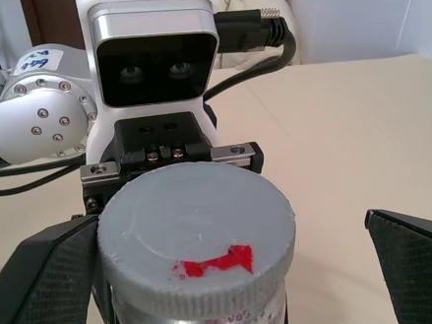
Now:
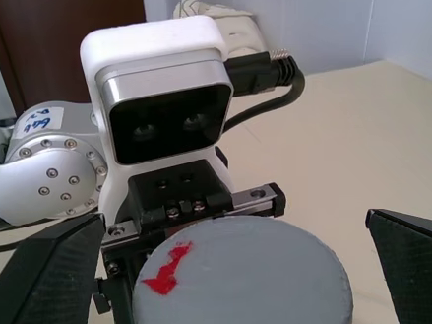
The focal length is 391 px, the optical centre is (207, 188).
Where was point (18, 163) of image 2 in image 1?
[11, 102]
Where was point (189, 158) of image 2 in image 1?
[175, 108]
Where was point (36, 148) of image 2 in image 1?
[31, 86]
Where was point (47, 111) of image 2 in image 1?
[47, 52]
